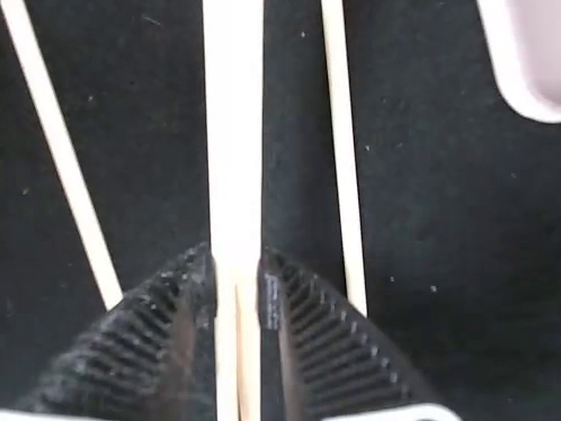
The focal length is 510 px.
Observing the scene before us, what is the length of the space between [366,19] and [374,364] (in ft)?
0.325

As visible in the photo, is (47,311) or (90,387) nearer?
(90,387)

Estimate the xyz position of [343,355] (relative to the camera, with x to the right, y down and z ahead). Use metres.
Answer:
(0.012, 0.027, 0.096)

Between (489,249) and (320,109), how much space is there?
0.071m

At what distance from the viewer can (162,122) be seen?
0.151 m

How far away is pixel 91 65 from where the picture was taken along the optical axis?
14.5 cm

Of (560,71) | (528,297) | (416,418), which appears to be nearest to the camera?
(416,418)

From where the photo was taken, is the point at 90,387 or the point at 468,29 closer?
the point at 90,387

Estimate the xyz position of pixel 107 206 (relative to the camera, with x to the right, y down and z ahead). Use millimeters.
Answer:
(-53, -1, 156)

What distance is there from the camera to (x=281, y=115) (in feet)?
0.498

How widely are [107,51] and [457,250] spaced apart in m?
0.123

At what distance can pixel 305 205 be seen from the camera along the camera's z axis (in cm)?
15.9

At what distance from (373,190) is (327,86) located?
35 millimetres

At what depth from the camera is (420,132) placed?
156 millimetres

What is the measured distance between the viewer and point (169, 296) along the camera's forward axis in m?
0.107

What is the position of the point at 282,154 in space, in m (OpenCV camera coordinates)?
(0.001, -0.017, 0.155)

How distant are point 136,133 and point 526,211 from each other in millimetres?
123

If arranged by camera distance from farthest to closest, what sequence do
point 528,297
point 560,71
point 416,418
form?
1. point 528,297
2. point 560,71
3. point 416,418

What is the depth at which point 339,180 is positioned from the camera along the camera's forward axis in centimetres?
15.7

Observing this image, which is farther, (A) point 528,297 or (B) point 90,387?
(A) point 528,297

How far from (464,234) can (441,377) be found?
0.165 ft

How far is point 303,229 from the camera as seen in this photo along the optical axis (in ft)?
0.528

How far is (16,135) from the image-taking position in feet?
0.487
